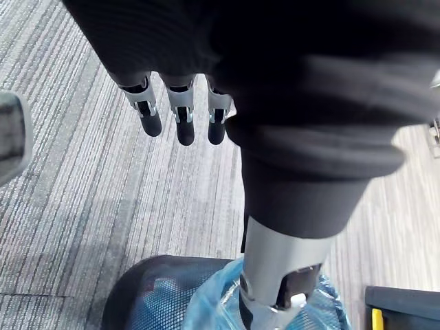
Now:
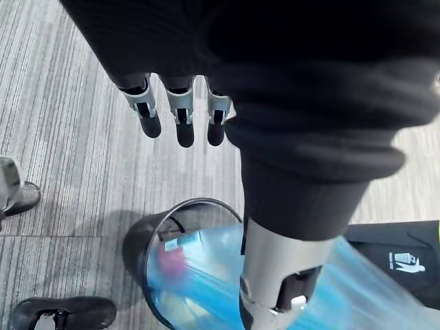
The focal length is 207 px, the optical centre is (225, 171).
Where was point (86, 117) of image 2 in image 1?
[80, 98]
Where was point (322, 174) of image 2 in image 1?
on the gripper
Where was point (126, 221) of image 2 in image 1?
[112, 270]
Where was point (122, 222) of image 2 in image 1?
[104, 271]
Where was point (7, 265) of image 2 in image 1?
out of view
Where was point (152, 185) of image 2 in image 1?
[161, 214]
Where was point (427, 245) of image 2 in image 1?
out of view
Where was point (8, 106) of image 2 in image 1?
out of view
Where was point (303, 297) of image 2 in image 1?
on the gripper
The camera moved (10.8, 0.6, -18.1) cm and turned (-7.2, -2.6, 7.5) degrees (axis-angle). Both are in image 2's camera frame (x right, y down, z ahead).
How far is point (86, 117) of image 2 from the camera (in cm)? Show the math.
In image 1: (80, 98)
Lens distortion: small
With the camera's turn undone = (80, 98) rotated by (7.2, 2.6, -7.5) degrees = (77, 90)
Shift in y = 90 − 117 = -27 px
Pixels from centre = 90 − 171 = -81 px
Depth = (focal length × move down − pixels from centre × move ahead) ÷ shift = (207 × 0.6 − (-81) × (-18.1)) ÷ (-27) = (124.2 − 1466.1) ÷ (-27) = -1341.9 ÷ (-27) = 49.7 cm
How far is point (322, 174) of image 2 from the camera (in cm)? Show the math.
In image 1: it moves with the camera, so can't triangulate
Estimated depth ≈ 6.2 cm
